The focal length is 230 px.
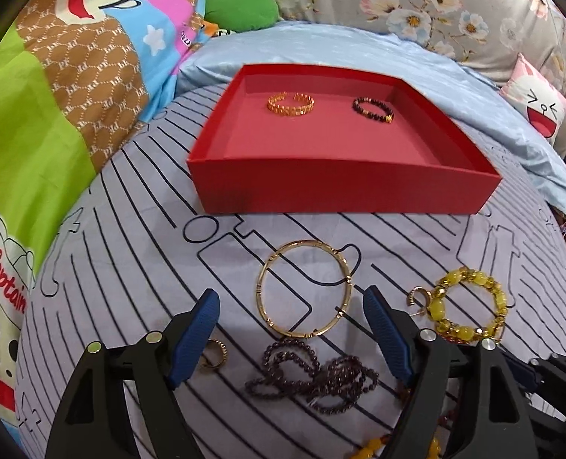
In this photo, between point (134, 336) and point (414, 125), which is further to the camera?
point (414, 125)

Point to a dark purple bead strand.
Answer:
[311, 377]

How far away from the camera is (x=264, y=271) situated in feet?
0.447

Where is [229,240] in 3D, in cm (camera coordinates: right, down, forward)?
(-3.5, 0.7, 15.0)

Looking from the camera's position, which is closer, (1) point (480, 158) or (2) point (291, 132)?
(1) point (480, 158)

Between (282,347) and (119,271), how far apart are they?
0.398ft

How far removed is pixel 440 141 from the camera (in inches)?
8.01

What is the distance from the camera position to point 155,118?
0.876 ft

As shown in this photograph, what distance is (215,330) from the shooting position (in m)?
0.115

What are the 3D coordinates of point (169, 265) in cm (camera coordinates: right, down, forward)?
(-7.4, 2.4, 13.7)

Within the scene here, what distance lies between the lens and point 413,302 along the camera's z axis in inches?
4.84

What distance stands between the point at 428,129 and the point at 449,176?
14.4cm

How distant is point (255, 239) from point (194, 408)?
0.113 meters

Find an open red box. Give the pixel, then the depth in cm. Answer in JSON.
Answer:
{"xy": [337, 186], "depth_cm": 13.9}

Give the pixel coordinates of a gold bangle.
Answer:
(304, 289)

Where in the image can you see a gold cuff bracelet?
(291, 103)

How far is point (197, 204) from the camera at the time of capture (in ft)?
0.551

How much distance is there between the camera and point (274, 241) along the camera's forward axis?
0.490 feet

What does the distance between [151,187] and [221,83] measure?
0.893ft

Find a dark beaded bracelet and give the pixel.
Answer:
(372, 110)

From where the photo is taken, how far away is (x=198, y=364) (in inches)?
4.08

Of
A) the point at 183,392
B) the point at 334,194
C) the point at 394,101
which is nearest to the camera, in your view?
the point at 183,392
